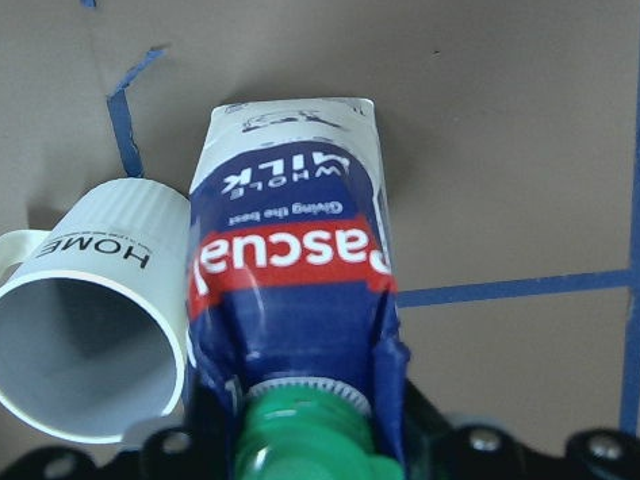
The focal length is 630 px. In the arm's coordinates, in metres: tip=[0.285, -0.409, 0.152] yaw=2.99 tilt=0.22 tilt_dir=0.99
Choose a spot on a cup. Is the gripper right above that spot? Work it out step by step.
Cup: pixel (71, 313)
Going straight down, the gripper lands at: (302, 177)
Offset right in the picture ≈ -0.111 m
Offset up in the picture ≈ -0.059 m
Picture right, in the arm's axes = (cos(yaw), sin(yaw)) = (cos(2.99), sin(2.99)) = (-0.989, 0.151)
Picture up, in the arm's axes = (-sin(yaw), cos(yaw)) = (-0.151, -0.989)
Move = offset right × picture right + offset up × picture up = -0.111 × (-0.989, 0.151) + (-0.059) × (-0.151, -0.989) = (0.119, 0.042) m
New position = tip + move = (0.285, -0.409) + (0.119, 0.042) = (0.404, -0.367) m
Length of the move = √(0.119² + 0.042²) = 0.126 m
Lined up (within 0.02 m)? 0.126 ≥ 0.02, so no
